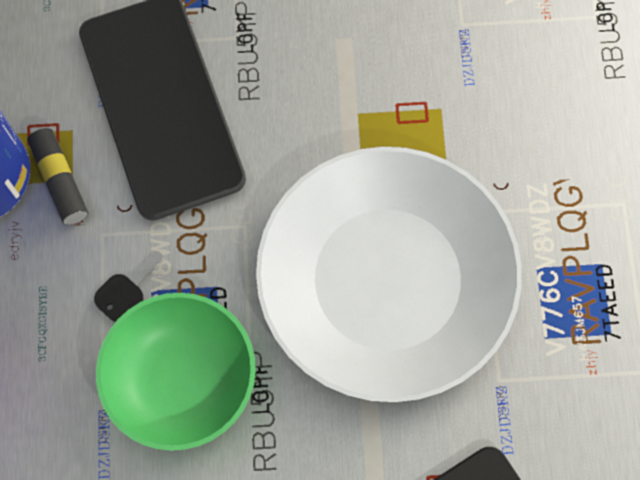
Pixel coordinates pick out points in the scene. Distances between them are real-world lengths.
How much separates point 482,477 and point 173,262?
241mm

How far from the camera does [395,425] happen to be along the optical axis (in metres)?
0.747

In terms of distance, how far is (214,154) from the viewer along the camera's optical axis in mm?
795

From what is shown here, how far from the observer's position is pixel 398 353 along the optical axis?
0.756 metres

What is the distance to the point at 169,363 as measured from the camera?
29.81 inches

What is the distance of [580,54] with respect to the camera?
82.3cm

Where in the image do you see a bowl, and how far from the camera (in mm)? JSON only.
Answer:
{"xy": [175, 371], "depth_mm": 756}

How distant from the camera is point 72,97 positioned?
81.9 cm

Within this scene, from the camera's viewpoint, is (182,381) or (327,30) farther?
(327,30)

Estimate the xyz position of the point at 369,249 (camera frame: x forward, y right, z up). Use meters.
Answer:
(0.778, 0.032, -0.006)

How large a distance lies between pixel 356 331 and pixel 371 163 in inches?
4.35

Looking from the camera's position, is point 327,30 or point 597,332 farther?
point 327,30

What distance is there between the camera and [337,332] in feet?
2.497

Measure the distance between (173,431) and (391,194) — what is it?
20.8cm

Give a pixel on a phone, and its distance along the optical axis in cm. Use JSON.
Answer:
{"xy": [161, 108], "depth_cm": 80.6}

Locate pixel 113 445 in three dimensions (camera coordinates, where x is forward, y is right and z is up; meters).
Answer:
(0.746, -0.129, -0.129)

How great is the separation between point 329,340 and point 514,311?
0.385 feet

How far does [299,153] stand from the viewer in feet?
2.637
